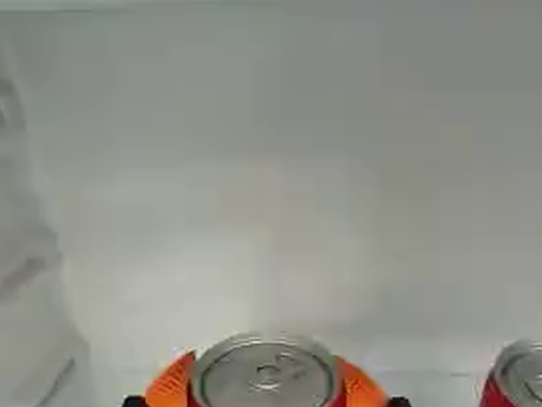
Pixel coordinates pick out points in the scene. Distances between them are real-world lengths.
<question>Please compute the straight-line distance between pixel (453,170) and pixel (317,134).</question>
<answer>8.5cm</answer>
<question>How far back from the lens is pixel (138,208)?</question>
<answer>31.7cm</answer>
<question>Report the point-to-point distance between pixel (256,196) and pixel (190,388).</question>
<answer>18.5cm</answer>
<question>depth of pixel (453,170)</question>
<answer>29.8cm</answer>
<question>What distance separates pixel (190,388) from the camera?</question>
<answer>13.5cm</answer>
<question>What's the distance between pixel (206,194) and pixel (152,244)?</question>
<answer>5.2cm</answer>
